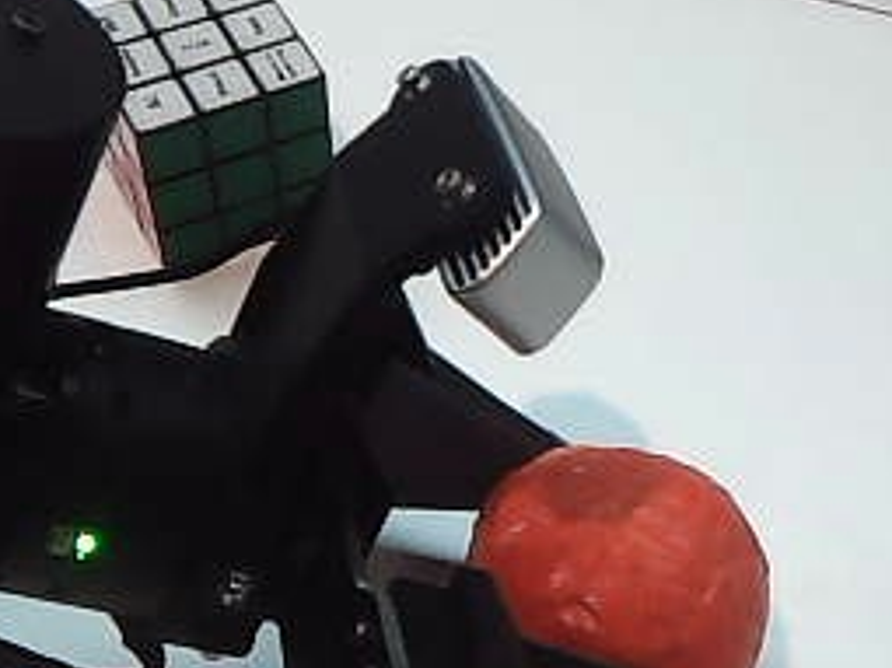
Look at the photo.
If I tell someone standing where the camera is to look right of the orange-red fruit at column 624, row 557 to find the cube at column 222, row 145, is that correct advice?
No
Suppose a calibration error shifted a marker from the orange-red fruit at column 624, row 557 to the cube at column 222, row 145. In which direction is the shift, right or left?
Left
